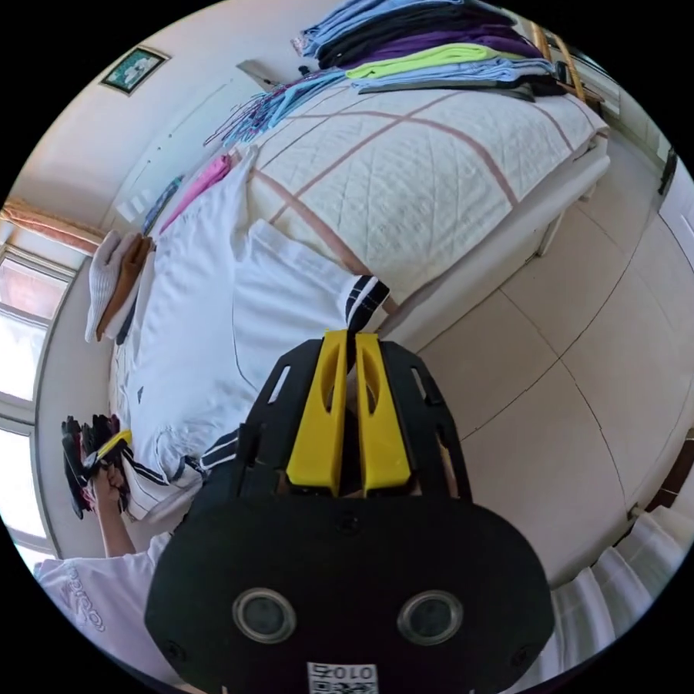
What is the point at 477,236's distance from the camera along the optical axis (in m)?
0.196

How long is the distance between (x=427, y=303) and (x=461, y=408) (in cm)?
53.3

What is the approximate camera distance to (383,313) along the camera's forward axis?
23.4 centimetres

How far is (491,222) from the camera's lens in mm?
188

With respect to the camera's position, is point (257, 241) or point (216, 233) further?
point (216, 233)

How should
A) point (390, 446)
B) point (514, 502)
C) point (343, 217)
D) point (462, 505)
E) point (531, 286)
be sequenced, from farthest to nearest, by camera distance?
point (531, 286) → point (514, 502) → point (343, 217) → point (390, 446) → point (462, 505)

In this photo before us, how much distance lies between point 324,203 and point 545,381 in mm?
776

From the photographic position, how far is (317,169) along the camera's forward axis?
9.12 inches

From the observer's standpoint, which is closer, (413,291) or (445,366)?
(413,291)

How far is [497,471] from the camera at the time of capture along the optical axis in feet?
1.642

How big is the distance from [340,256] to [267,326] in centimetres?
10.4

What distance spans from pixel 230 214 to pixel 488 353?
0.794 metres

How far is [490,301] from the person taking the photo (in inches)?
26.52

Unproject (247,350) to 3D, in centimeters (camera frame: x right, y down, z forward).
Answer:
(-11.1, 0.3, 22.7)

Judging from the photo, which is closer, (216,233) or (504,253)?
(504,253)

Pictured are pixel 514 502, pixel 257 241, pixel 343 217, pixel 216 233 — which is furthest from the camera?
pixel 514 502

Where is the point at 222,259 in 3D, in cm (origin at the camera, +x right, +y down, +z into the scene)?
(-18.1, -12.8, 27.2)

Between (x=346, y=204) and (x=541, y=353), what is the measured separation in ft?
2.512

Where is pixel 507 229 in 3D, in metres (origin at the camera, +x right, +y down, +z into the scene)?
(0.200, -0.153, 0.204)

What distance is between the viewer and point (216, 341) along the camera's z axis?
237 millimetres

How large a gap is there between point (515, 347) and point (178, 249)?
3.421 feet

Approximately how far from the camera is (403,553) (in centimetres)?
3.5

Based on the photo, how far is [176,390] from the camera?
0.263 m
